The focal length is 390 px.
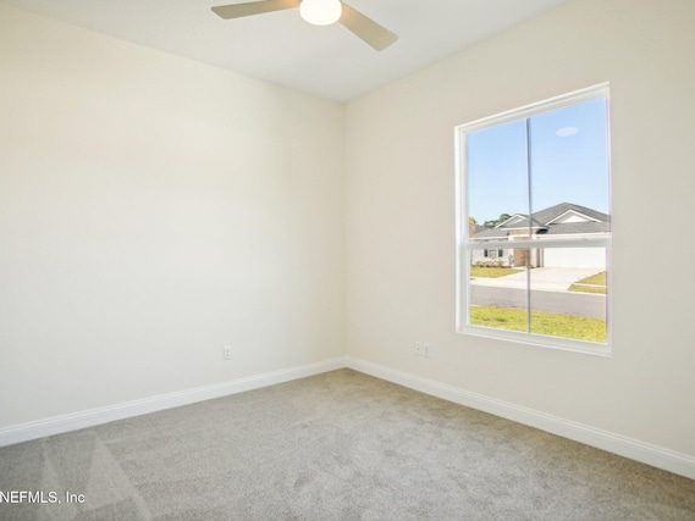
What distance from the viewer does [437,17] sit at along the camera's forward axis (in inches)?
108

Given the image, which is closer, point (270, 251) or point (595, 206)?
point (595, 206)

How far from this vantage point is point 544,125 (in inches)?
113

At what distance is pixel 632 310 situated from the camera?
2.37m

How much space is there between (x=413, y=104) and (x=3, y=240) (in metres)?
3.36

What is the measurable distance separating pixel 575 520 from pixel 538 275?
1.59m

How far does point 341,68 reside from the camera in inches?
138

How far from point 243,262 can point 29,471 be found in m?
2.04

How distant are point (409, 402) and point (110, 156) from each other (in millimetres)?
3074

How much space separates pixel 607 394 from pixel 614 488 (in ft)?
1.92

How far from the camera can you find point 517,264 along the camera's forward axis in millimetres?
3016

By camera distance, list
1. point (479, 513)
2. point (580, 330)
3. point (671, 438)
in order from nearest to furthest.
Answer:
1. point (479, 513)
2. point (671, 438)
3. point (580, 330)

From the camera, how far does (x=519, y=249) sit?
9.86ft

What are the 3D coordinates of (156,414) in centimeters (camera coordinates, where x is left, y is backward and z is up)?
(150, -302, -121)

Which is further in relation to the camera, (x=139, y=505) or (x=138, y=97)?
(x=138, y=97)

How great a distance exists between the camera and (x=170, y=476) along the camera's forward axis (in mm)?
2147

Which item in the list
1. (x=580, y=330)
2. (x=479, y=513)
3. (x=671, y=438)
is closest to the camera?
(x=479, y=513)

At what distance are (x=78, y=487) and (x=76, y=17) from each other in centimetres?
300

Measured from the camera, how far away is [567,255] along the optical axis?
274 cm

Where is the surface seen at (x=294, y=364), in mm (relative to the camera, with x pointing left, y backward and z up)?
(537, -3956, -1060)

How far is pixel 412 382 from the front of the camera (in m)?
3.62

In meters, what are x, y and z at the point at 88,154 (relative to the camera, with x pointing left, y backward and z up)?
(1.90, -2.82, 0.78)

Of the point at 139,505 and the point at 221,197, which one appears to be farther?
the point at 221,197
